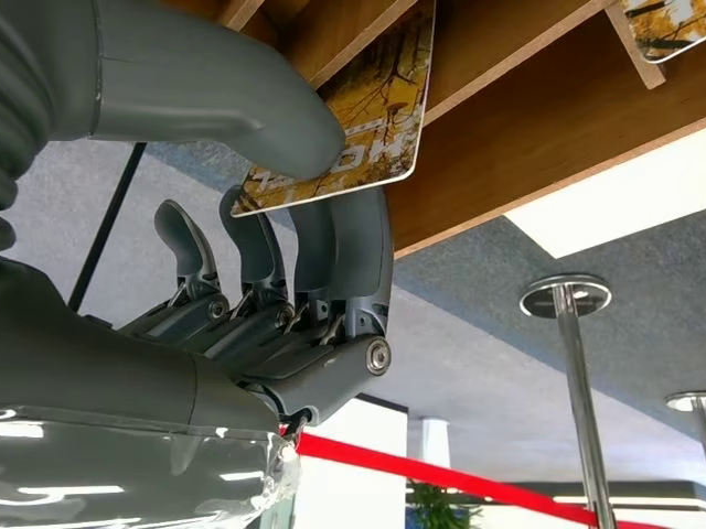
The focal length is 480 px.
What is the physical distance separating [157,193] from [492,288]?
1.24 m

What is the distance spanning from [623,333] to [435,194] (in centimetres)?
224.7

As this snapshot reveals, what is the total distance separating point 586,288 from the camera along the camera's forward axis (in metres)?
1.72

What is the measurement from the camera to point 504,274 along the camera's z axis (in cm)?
173.6

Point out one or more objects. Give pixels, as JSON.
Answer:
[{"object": "card", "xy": [355, 122]}]

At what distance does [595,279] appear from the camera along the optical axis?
1701 millimetres

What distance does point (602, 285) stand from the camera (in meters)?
1.71

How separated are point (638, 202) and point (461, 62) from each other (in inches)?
10.56

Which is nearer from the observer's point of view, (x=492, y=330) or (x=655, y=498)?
(x=492, y=330)

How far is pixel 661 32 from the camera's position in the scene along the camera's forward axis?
8.8 cm

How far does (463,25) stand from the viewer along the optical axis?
12.2cm

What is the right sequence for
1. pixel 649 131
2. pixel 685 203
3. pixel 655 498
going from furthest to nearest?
pixel 655 498
pixel 685 203
pixel 649 131

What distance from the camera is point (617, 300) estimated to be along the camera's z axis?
182.5 centimetres

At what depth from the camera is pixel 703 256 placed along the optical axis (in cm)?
154.1

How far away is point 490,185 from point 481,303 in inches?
73.64

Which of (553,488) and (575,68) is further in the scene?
(553,488)

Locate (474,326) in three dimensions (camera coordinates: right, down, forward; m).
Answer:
(0.538, 0.276, 2.123)

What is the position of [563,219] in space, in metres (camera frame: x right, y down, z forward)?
(0.152, -0.032, 0.349)
